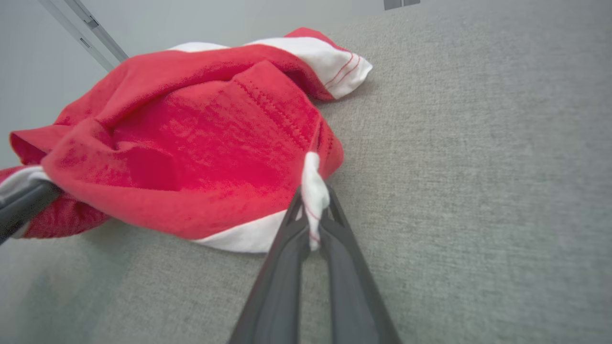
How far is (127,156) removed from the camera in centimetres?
11.5

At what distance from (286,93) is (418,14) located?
0.650 ft

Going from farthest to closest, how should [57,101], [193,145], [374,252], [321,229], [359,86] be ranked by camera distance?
[57,101] > [359,86] > [193,145] > [374,252] > [321,229]

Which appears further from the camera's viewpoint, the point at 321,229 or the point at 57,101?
the point at 57,101

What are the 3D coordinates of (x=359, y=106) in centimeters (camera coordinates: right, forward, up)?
(3.6, 15.5, 4.3)

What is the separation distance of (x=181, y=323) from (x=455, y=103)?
183mm

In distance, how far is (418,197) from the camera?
0.347ft

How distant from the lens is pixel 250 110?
11.0 cm

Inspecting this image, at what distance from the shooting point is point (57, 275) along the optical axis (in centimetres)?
17.5

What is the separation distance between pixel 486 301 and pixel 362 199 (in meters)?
0.058

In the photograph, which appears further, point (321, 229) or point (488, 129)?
point (488, 129)

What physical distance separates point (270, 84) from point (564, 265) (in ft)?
0.434

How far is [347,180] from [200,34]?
80.8 centimetres

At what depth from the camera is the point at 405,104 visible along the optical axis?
0.467 ft

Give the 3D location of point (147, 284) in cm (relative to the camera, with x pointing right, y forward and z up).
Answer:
(-9.2, 13.4, -6.5)

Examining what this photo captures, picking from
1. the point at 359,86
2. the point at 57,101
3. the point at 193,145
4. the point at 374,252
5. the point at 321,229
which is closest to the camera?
the point at 321,229

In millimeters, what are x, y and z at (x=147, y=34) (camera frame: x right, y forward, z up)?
(-532, 777, 465)

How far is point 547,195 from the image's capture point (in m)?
0.088

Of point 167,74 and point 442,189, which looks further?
point 167,74

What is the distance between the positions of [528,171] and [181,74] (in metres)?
0.167

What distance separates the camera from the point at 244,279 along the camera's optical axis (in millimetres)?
114

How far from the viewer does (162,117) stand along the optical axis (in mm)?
122

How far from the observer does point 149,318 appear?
0.122m
